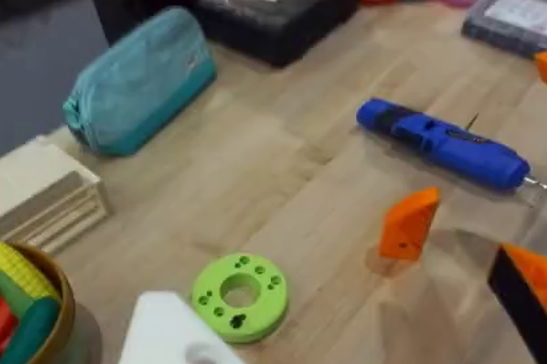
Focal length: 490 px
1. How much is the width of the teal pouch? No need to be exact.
108mm
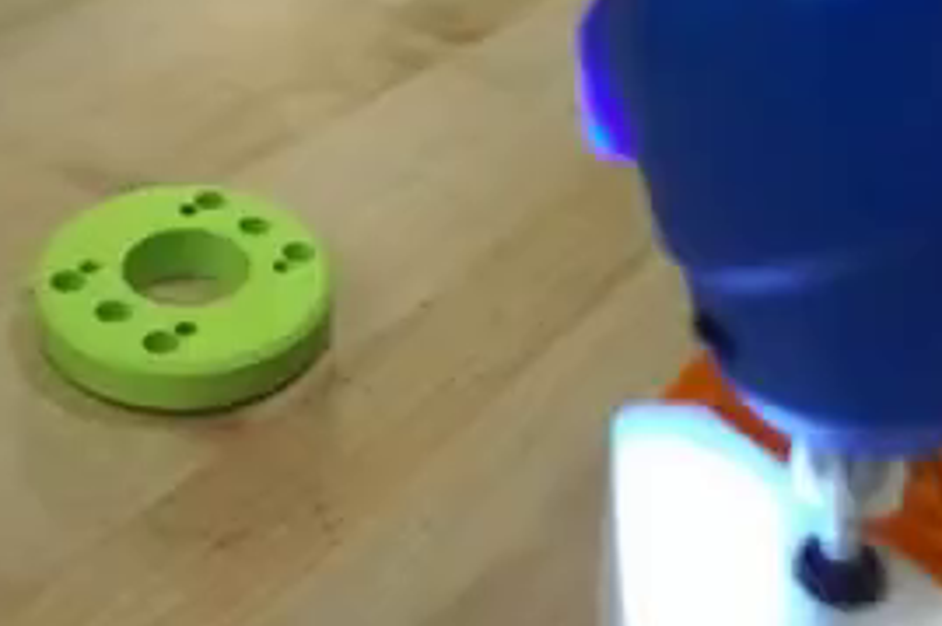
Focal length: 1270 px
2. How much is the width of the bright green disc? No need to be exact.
83mm
